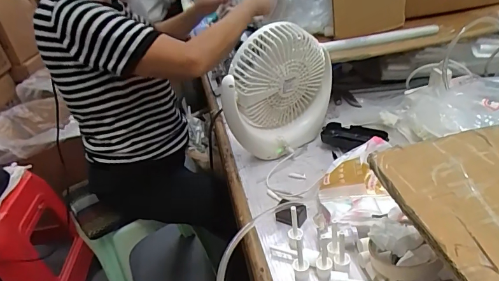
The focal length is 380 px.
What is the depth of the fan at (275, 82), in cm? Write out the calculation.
Endpoints: (275, 22), (275, 159)
Actual span: about 22.9 cm
Apparent span = 159 - 22 = 137 px
Depth = focal length * actual span / apparent span = 380 * 22.9 / 137 = 63.5 cm
